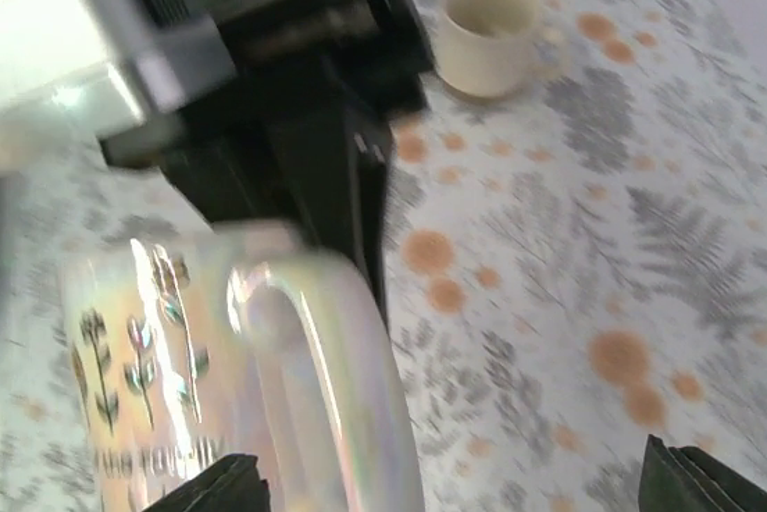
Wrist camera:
If you want to line up with the glossy white flower-printed mug at [234, 361], is it a left or a right move?
Left.

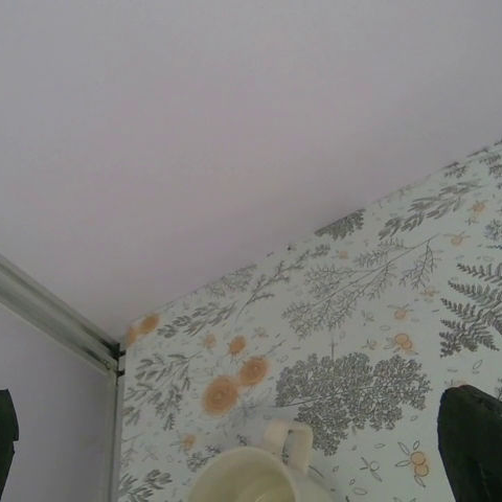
If you want to line up with the glossy white flower-printed mug at [245, 476], is it a left or a right move?
Right.

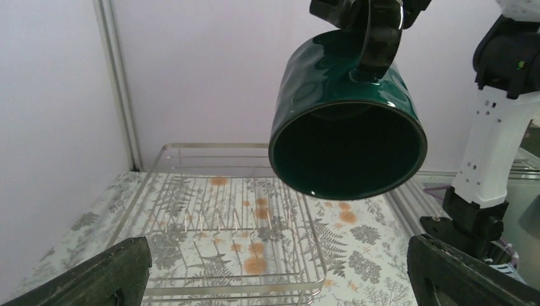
If you want to line up with the dark green mug at [348, 151], is it a left or a right move?
Right.

